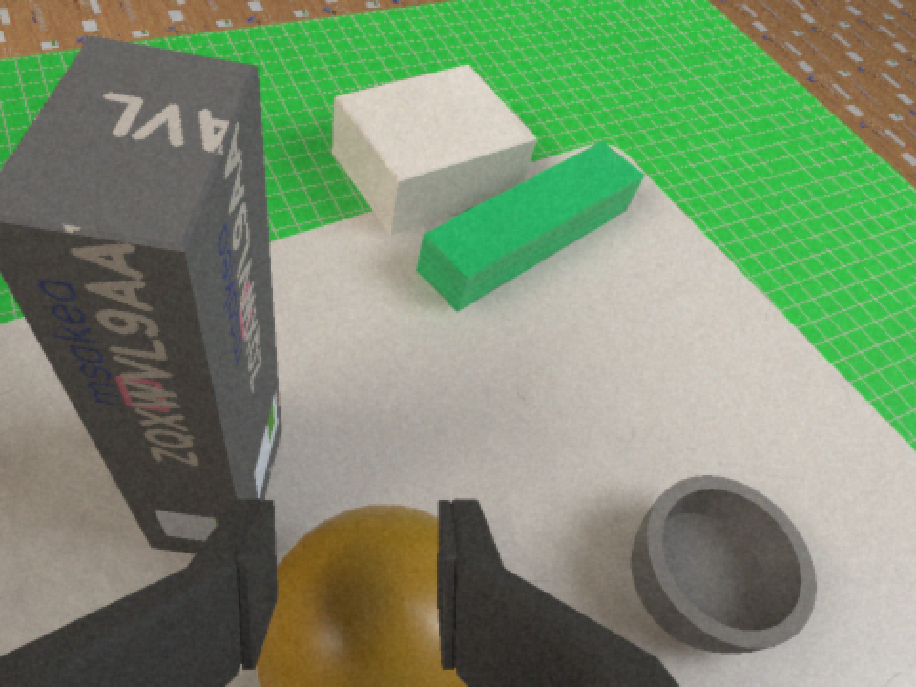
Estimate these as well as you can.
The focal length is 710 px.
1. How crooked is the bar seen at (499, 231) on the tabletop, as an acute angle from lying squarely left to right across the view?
about 41°
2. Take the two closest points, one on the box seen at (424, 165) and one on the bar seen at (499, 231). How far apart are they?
about 10 millimetres
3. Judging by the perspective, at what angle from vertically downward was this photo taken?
about 36°
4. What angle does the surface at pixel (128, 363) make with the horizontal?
about 90°
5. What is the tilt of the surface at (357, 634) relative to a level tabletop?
about 22°
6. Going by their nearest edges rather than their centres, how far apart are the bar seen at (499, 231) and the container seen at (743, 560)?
about 106 millimetres
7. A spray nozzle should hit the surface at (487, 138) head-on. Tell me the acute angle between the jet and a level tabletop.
about 90°
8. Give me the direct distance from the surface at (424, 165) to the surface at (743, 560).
about 191 millimetres
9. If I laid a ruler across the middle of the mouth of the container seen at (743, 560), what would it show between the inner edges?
about 45 millimetres
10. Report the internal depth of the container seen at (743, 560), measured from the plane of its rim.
about 17 millimetres
